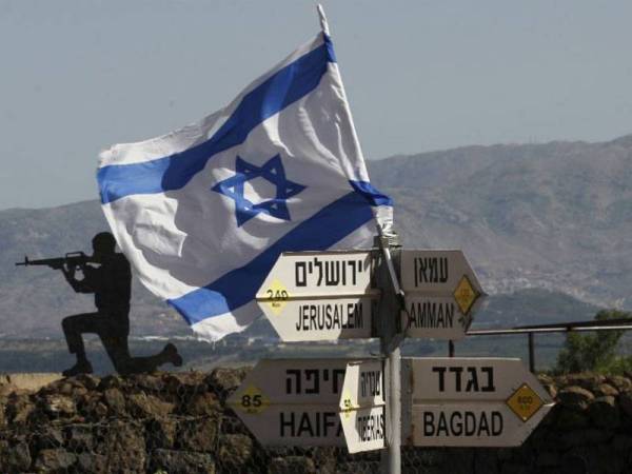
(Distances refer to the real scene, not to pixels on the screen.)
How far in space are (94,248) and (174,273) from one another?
140 centimetres

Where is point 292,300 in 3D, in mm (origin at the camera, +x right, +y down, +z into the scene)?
(-109, 293, 8930)

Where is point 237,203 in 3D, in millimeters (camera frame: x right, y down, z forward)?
(-702, -297, 17391)

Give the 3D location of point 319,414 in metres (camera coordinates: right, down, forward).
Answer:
(0.02, 0.83, 9.04)

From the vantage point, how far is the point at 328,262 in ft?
29.7

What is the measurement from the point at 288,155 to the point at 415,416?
27.4 ft

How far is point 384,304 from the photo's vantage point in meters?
8.96

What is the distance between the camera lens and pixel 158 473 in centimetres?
1528

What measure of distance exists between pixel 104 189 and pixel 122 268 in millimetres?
829

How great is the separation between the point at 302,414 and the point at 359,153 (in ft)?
24.9

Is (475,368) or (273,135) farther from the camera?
(273,135)

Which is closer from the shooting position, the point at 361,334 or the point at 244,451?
the point at 361,334

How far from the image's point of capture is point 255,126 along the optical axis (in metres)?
17.5

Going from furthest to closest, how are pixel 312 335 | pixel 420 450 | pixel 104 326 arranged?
pixel 104 326
pixel 420 450
pixel 312 335

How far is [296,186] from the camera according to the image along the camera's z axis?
17078 millimetres

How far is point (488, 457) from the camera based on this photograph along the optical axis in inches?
591

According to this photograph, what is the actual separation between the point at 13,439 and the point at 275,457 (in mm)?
2108

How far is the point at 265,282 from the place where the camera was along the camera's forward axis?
29.2 feet

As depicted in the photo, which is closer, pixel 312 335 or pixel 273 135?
pixel 312 335

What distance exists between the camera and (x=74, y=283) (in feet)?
59.9

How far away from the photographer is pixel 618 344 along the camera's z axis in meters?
25.2

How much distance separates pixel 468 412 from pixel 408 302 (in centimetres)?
60

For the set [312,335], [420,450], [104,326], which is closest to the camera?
[312,335]
